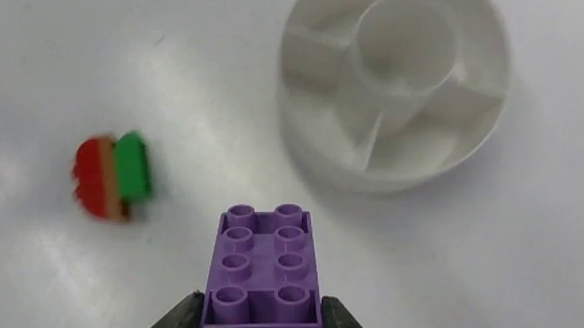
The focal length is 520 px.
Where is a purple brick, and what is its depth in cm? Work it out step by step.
Pixel: (261, 265)
Opposite edges: (208, 277), (317, 277)
Size in the image = 317 - 208 = 109 px
True size: about 3.1 cm
Depth = focal length * true size / size in the image = 520 * 3.1 / 109 = 14.8 cm
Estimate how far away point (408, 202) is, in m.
0.413
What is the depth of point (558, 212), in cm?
41.5
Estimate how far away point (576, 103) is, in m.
0.421
